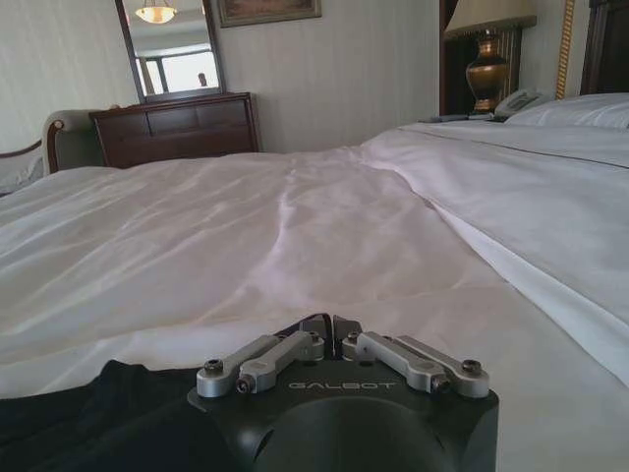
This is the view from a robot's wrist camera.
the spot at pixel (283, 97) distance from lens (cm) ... 318
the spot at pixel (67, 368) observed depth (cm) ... 30
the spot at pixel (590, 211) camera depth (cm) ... 36
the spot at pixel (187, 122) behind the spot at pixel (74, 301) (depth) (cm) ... 235
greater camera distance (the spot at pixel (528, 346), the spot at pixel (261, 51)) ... spot at pixel (261, 51)
